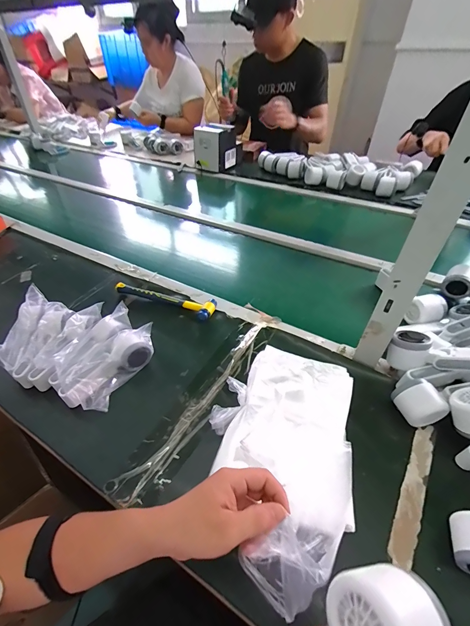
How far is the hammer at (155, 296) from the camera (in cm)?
69.4
